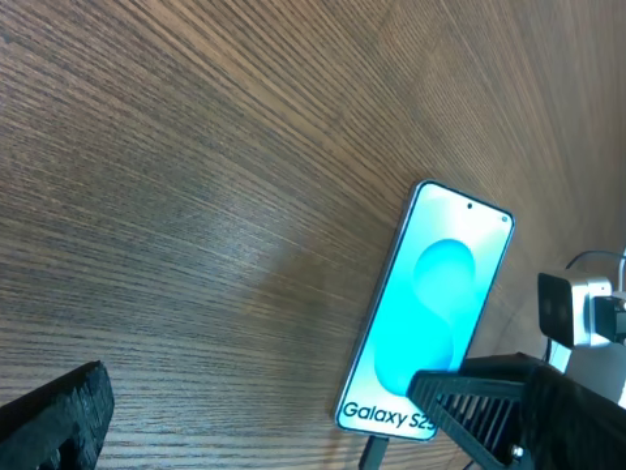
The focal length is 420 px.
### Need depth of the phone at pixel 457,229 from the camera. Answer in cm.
Looks like 24.5 cm.

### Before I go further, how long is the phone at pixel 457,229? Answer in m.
My estimate is 0.151 m.

